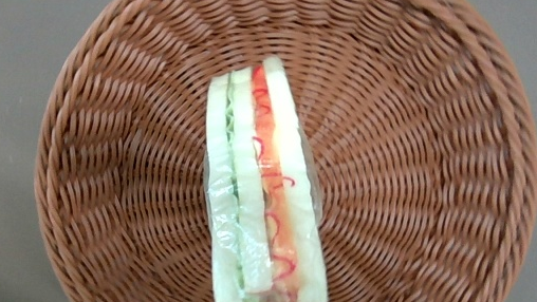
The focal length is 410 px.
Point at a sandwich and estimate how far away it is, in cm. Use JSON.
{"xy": [261, 211], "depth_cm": 19.2}
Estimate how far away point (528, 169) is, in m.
0.229
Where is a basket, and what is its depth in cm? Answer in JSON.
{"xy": [124, 138], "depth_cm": 27.7}
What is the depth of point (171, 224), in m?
0.287
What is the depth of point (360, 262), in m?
0.289
